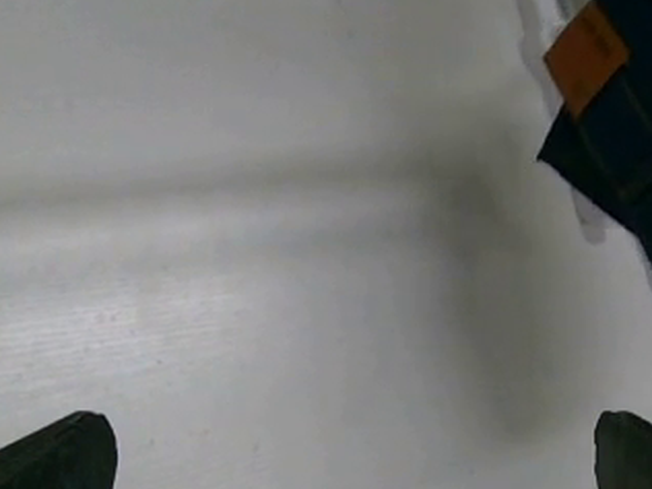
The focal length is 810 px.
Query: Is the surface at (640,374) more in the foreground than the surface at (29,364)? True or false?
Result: False.
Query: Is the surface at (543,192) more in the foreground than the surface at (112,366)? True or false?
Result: False.
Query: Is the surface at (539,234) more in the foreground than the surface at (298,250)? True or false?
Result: False.
